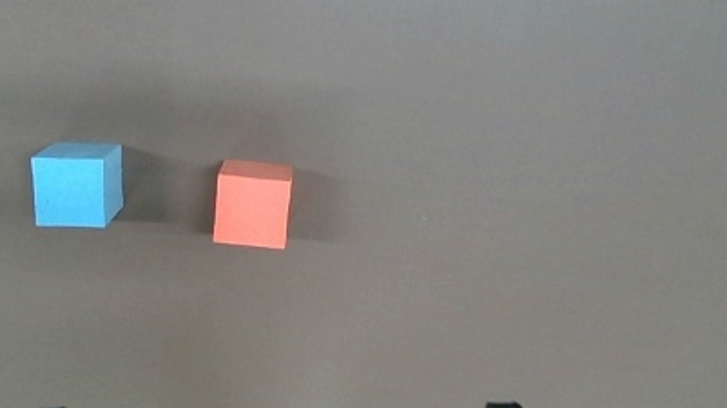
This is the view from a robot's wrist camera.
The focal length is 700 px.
How wide is the orange cube at (254, 191), so I know how far to open the claw?
around 6.1cm

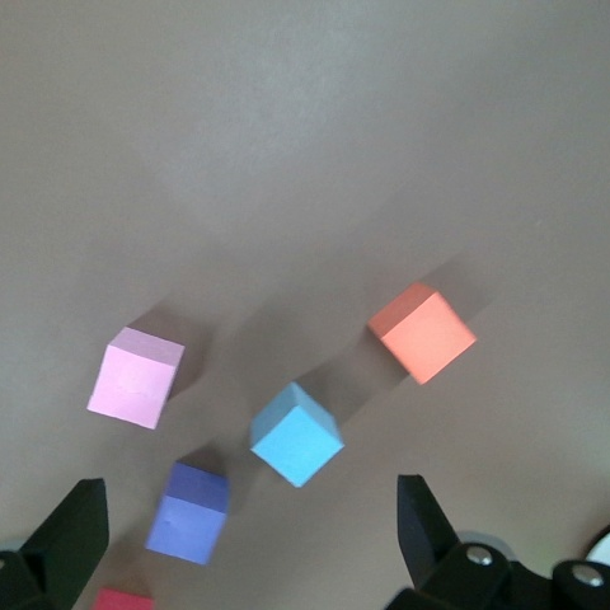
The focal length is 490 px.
How wide is the purple block at (139, 365), so I know how far to open the claw?
around 6.1cm

